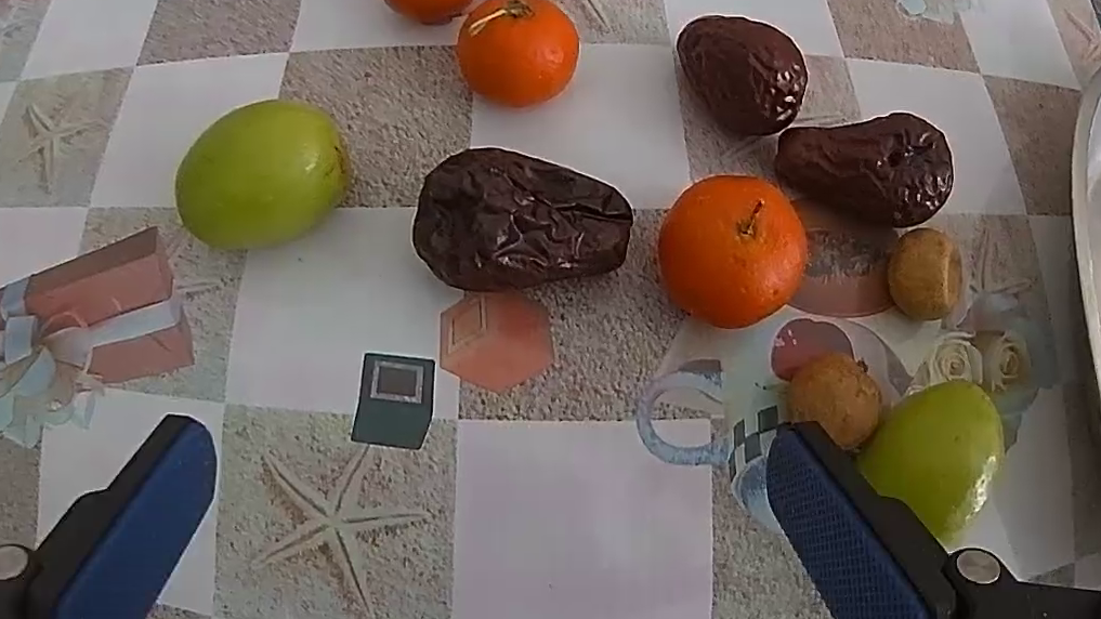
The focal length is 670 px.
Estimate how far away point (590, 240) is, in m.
0.17
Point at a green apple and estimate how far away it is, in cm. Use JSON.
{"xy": [261, 174], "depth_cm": 16.6}
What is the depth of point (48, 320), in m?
0.19
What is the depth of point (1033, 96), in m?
0.20
